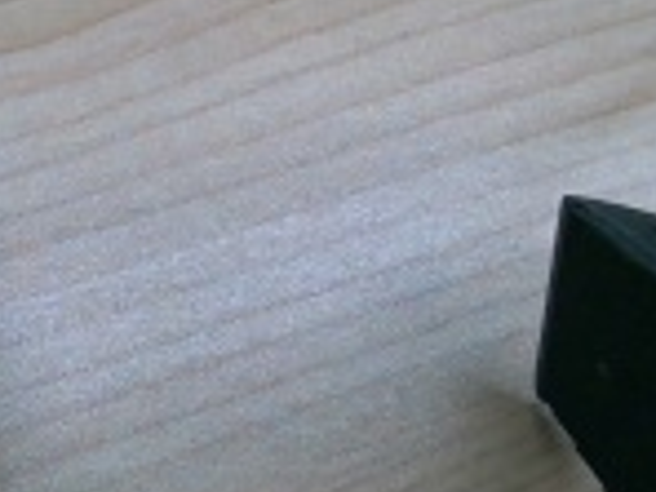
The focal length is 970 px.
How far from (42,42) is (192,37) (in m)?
0.021

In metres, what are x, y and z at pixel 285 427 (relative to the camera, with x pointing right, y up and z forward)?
(-0.005, -0.021, 0.111)

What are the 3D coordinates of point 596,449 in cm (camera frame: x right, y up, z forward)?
(2.4, -1.8, 9.4)

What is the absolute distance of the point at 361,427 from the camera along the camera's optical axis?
0.113 m

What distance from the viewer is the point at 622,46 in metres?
0.146

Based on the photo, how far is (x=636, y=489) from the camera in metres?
0.088

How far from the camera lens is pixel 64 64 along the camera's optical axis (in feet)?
0.414

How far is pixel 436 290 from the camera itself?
12.2 centimetres

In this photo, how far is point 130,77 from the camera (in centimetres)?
12.7

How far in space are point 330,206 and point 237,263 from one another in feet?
0.048

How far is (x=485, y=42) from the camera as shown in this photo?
0.464 feet

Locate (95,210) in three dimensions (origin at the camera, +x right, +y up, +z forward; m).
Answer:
(-0.029, 0.004, 0.118)

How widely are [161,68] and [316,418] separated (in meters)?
0.051

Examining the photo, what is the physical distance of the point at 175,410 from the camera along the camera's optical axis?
10.9 centimetres

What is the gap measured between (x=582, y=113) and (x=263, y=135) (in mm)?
44

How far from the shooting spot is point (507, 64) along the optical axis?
0.140m
